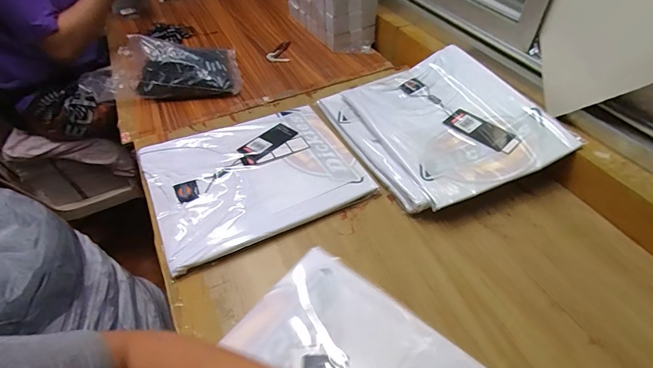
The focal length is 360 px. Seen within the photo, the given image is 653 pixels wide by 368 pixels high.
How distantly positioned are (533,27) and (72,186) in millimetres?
1334

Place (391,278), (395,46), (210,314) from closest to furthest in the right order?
(210,314) < (391,278) < (395,46)

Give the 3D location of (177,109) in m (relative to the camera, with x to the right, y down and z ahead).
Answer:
(-0.328, -0.165, 0.799)

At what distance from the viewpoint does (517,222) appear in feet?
1.792

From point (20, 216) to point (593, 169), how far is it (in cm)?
98.5

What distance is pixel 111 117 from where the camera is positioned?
3.380 feet

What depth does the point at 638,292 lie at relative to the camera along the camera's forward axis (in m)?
0.467

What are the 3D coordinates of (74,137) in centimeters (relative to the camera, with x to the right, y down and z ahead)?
(-73.5, -13.6, 105.8)

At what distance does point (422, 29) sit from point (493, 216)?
52.4 cm

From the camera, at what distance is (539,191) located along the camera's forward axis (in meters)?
0.578

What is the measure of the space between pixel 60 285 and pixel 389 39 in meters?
0.876

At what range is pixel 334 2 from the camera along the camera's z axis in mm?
830

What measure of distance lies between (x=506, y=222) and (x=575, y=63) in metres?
0.280

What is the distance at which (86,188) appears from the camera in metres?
1.199

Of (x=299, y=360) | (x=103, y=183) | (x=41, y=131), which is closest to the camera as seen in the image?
(x=299, y=360)

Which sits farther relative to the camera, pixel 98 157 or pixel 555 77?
pixel 98 157

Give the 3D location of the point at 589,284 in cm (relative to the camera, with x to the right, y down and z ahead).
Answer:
(34.9, 13.3, 48.1)

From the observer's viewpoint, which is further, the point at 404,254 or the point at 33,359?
the point at 404,254

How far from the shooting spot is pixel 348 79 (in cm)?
83.7

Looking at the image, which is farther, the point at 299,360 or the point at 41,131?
the point at 41,131

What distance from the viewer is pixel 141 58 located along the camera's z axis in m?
0.770

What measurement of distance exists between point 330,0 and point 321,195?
0.514m

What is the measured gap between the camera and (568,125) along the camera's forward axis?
0.593m
